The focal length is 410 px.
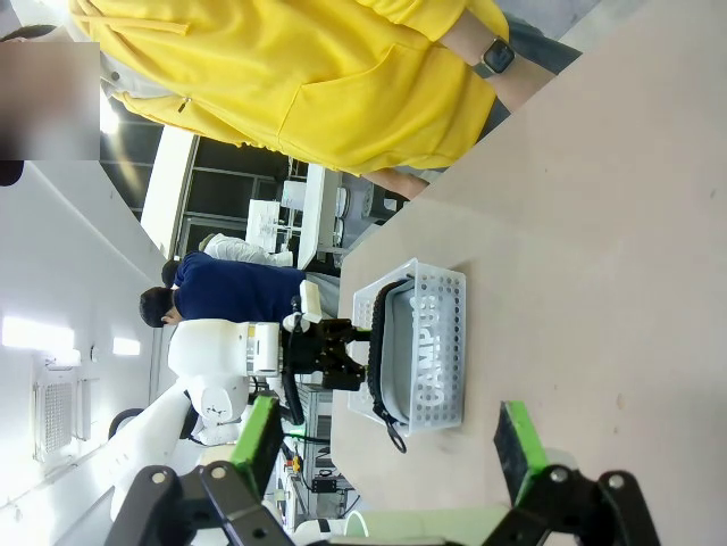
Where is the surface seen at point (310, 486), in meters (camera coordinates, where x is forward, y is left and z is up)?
(2.227, 0.318, -1.205)

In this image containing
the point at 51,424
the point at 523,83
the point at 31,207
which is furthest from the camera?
the point at 51,424

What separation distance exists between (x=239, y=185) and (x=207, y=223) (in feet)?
2.499

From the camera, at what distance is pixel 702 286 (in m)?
0.200

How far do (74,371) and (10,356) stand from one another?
0.962m

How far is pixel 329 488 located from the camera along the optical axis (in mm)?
2248

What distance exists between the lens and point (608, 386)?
27.2cm

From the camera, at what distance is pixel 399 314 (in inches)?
20.83

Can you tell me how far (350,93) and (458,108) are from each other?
0.174 m

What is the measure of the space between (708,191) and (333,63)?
0.464 m

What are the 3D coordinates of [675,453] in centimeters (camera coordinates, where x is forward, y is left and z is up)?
(19.9, -20.5, -11.2)

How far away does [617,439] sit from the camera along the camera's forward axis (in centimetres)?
25.2

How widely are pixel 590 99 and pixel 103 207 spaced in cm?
375.7

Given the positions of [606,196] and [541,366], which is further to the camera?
[541,366]

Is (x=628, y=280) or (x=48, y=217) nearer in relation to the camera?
(x=628, y=280)

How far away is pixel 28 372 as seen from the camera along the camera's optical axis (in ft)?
6.482

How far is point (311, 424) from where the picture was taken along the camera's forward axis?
2365 mm

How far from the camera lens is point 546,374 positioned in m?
0.346

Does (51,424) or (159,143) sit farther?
(159,143)

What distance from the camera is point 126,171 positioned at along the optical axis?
4.910 meters

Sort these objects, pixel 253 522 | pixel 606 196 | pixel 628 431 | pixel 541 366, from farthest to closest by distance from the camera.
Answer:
1. pixel 541 366
2. pixel 606 196
3. pixel 628 431
4. pixel 253 522

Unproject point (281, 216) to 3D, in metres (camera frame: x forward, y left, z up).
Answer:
(5.097, 1.051, 0.831)

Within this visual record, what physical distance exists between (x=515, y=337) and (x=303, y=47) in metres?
0.438
